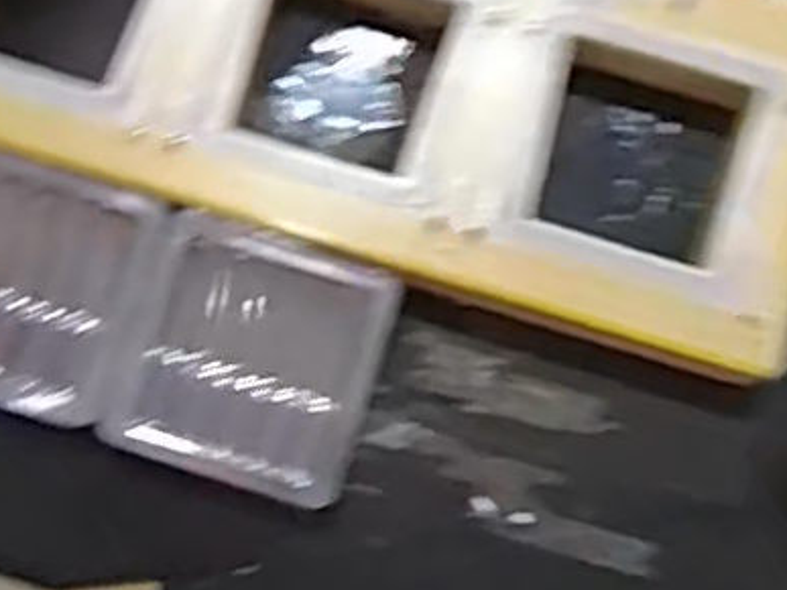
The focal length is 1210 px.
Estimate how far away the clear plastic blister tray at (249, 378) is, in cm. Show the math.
Endpoints: (129, 319), (369, 399)
True size ≈ 10.9 cm
Size in the image = √((369 - 129)² + (399 - 319)²) = 253 px
Depth = focal length × true size / size in the image = 1210 × 10.9 / 253 = 52.1 cm
